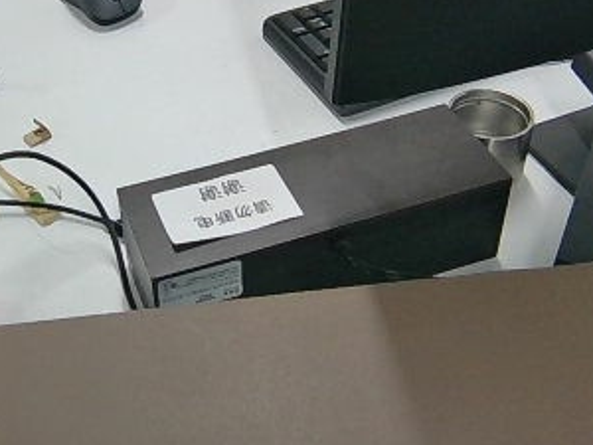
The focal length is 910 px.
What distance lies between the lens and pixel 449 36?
0.492 metres

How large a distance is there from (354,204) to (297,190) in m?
0.036

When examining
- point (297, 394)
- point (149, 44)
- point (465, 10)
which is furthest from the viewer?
point (149, 44)

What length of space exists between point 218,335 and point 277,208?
0.428 feet

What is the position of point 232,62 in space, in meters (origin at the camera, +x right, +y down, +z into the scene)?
(-0.054, -0.135, 0.765)

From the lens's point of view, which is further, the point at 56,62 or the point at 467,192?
the point at 56,62

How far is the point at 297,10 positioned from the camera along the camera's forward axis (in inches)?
31.27

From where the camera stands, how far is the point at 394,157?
579 millimetres

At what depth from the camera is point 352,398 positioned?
410 millimetres

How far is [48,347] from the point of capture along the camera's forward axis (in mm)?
423

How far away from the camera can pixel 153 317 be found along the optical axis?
43.7cm

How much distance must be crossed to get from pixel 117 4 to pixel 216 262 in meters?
0.377

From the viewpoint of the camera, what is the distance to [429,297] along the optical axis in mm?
451

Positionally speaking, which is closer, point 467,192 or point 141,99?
point 467,192

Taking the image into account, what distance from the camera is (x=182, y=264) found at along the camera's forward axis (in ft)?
1.675

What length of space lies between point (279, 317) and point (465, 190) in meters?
0.172

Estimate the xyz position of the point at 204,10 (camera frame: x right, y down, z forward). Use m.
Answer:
(-0.084, -0.194, 0.825)

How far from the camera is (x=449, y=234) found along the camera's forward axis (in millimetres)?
576

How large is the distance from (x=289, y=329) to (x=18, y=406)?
0.419 feet

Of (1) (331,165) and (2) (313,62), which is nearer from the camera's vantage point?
(1) (331,165)

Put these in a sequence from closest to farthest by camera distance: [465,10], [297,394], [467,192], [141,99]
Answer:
[297,394], [465,10], [467,192], [141,99]

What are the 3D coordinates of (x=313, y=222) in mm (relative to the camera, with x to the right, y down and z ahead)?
(9, 0, 537)

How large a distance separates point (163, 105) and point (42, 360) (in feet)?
1.126
